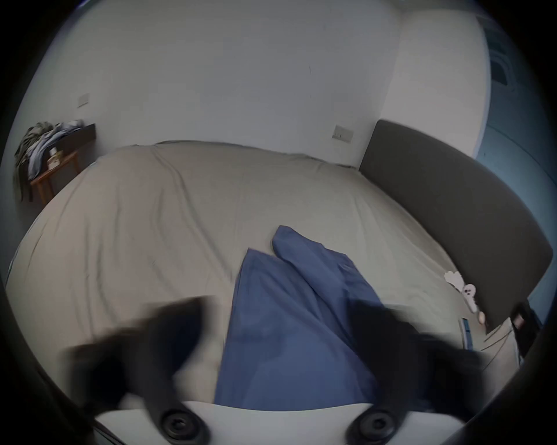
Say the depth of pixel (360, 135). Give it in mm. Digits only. 1124
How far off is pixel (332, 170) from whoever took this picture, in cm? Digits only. 98.4
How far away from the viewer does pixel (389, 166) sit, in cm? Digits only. 94.0
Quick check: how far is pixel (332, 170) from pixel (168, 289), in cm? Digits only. 102.8
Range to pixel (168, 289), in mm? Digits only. 242
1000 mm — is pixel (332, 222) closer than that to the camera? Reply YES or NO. YES
